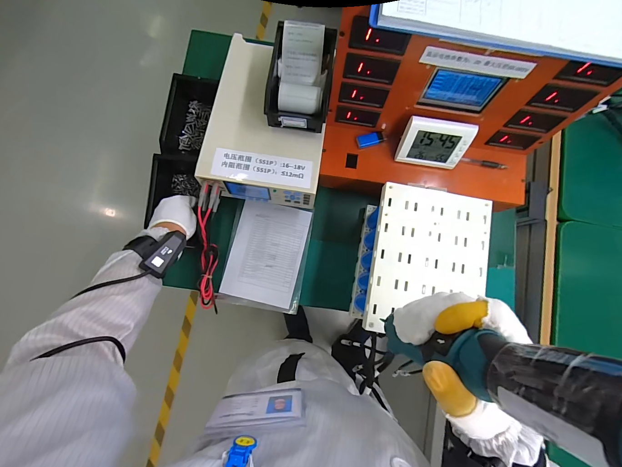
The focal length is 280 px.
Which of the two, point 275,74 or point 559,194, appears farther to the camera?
point 559,194

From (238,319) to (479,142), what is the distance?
43.37 inches

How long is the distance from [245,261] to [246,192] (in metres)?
0.15

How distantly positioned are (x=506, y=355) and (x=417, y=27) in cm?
34.8

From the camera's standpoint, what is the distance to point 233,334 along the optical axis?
1.21m

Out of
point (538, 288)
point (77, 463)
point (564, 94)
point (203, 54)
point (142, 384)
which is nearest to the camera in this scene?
point (77, 463)

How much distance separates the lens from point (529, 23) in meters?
0.32

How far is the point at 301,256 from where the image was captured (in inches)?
23.26

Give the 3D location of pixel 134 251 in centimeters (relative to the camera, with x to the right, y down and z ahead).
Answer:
(-25.9, 2.7, 40.6)

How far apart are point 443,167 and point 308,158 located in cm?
25.8

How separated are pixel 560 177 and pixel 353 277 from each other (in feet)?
1.63

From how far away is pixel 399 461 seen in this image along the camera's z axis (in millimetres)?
245

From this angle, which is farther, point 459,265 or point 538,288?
point 538,288

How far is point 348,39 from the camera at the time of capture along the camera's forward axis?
0.38 metres

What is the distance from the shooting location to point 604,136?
60.9cm

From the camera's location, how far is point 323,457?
224 millimetres

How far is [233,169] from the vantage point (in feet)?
1.59

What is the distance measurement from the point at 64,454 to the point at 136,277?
9.08 inches

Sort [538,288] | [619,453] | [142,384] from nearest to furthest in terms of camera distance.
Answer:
1. [619,453]
2. [538,288]
3. [142,384]

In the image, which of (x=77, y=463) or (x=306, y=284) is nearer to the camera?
(x=77, y=463)

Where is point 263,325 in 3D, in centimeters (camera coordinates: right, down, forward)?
(-21.3, 41.4, 124.9)

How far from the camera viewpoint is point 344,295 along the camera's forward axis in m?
0.58

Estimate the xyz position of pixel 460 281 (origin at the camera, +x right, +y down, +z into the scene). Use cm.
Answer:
(23.2, 7.4, 42.8)
